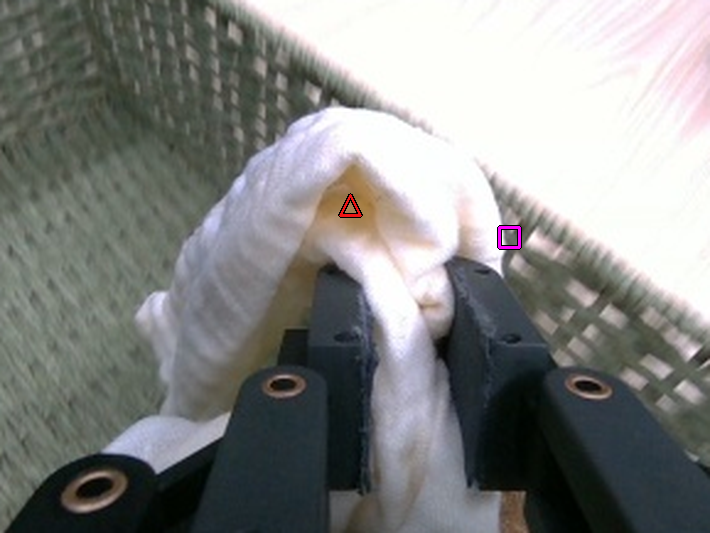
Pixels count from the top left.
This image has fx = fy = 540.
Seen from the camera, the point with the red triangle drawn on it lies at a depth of 100 millimetres.
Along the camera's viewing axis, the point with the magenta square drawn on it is 152 millimetres out.
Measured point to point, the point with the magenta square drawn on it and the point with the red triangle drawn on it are 69 millimetres apart.
